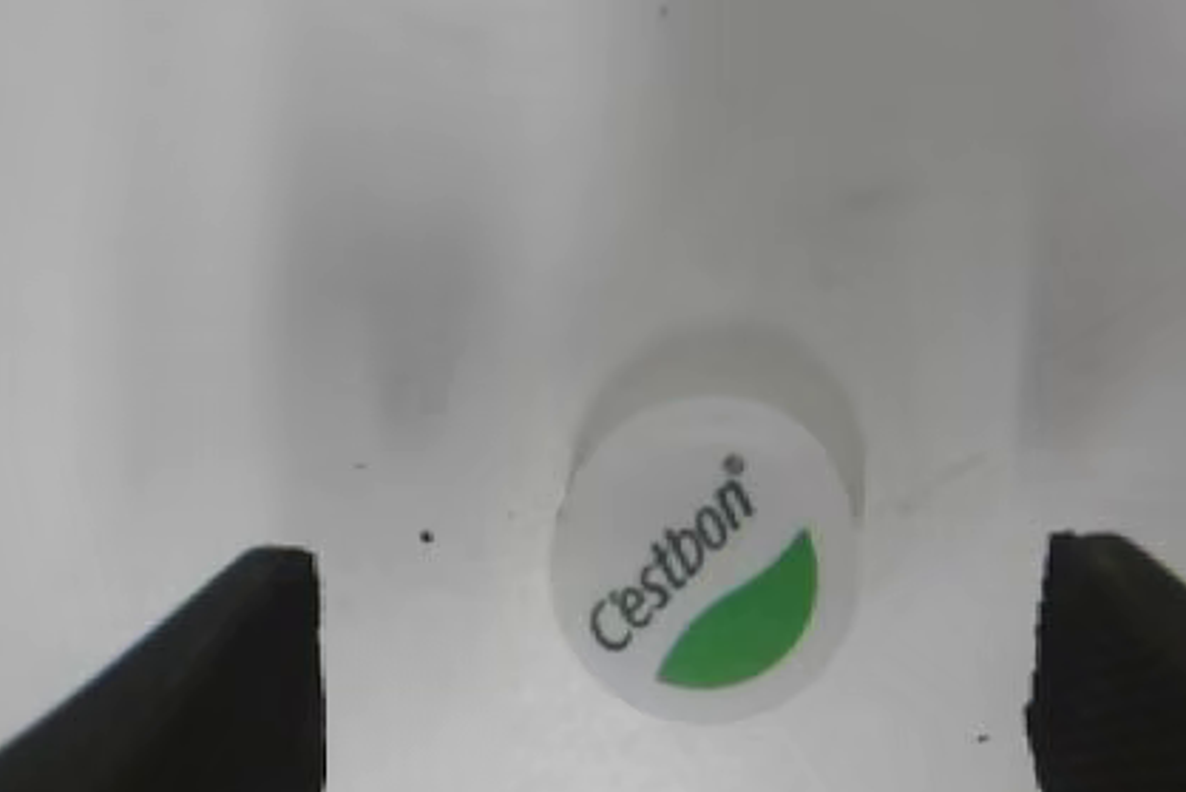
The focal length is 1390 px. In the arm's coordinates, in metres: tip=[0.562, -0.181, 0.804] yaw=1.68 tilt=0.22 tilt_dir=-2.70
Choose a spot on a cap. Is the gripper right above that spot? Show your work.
Cap: pixel (707, 557)
Going straight down, the gripper lands at: (690, 583)
Gap right in the picture: about 0.002 m
Gap up in the picture: about 0.003 m
Picture right, in the arm's axes = (cos(yaw), sin(yaw)) = (cos(1.68), sin(1.68)) = (-0.109, 0.994)
Picture up, in the arm's axes = (-sin(yaw), cos(yaw)) = (-0.994, -0.109)
Move = gap right * picture right + gap up * picture up = 0.002 * (-0.109, 0.994) + 0.003 * (-0.994, -0.109) = (-0.003, 0.002) m
Goal = tip + move = (0.562, -0.181) + (-0.003, 0.002) = (0.559, -0.179) m
Distance to move = sqrt((-0.003)^2 + 0.002^2) = 0.004 m
Lined up (within 0.02 m)? 0.004 < 0.02, so yes
